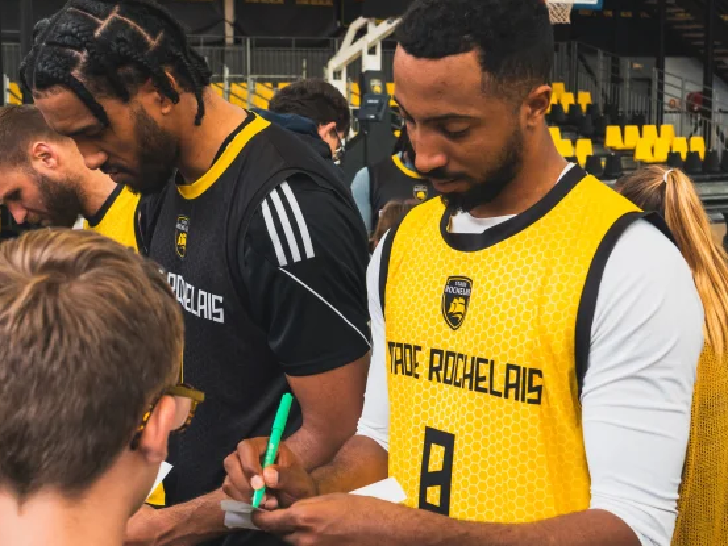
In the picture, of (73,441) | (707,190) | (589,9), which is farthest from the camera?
(589,9)

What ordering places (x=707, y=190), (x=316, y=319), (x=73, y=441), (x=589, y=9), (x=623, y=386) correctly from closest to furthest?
(x=73, y=441)
(x=623, y=386)
(x=316, y=319)
(x=707, y=190)
(x=589, y=9)

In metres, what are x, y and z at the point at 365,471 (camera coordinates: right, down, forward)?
(0.00, 0.34, 1.88)

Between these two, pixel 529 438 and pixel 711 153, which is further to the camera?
pixel 711 153

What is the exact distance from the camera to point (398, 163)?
5.76 meters

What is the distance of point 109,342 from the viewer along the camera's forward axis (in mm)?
1263

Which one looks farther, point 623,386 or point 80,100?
point 80,100

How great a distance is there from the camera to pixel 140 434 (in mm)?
1341

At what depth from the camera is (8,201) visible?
10.2ft

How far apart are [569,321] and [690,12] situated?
21129mm

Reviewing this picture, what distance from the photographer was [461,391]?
5.51ft

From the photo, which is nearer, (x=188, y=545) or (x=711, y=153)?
(x=188, y=545)

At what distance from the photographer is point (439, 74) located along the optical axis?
5.35 ft

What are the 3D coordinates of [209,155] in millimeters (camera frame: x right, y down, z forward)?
(-307, -234, 2160)

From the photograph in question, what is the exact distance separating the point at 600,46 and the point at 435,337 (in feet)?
69.4

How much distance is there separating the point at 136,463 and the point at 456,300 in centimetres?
59

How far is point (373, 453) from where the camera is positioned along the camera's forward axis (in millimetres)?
1898

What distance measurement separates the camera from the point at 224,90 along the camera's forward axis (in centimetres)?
1556

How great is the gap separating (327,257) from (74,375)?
0.83 m

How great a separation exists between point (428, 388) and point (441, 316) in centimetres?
12

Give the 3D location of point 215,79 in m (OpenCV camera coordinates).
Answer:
(-2.32, -3.02, 16.87)

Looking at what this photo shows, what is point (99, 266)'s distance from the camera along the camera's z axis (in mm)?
1308

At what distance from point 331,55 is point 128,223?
1543 centimetres
